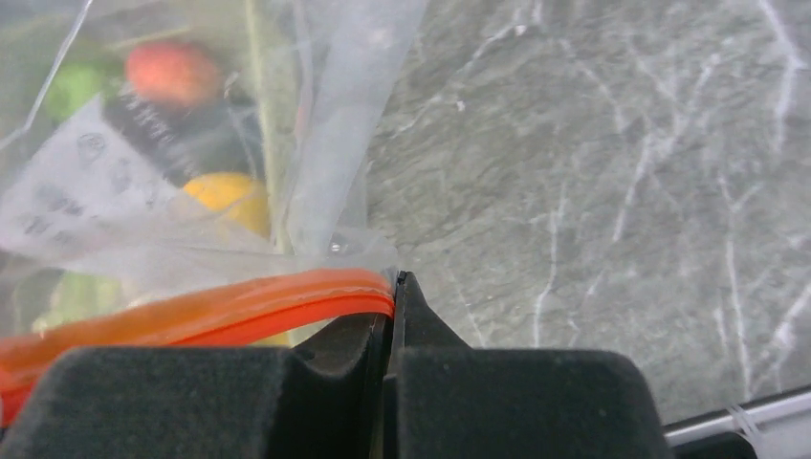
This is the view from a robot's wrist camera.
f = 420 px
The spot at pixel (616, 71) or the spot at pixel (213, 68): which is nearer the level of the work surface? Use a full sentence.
Of the spot at pixel (616, 71) and the spot at pixel (213, 68), the spot at pixel (616, 71) is lower.
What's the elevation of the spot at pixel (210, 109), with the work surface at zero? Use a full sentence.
Measured up from the work surface, the spot at pixel (210, 109) is at 3.3 centimeters.
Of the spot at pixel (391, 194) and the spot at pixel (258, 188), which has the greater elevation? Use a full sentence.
The one that's higher is the spot at pixel (258, 188).
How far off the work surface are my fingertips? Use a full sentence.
The tool tip's height over the work surface is 18.2 centimeters.
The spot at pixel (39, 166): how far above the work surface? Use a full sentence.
Relative to the work surface, the height of the spot at pixel (39, 166) is 6.2 centimeters.
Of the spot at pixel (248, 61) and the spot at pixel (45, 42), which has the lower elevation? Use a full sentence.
The one that's lower is the spot at pixel (248, 61).
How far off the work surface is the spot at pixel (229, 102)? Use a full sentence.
Relative to the work surface, the height of the spot at pixel (229, 102) is 2.9 centimeters.
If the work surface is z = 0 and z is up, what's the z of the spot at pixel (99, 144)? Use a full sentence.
The spot at pixel (99, 144) is 5.3 centimeters above the work surface.
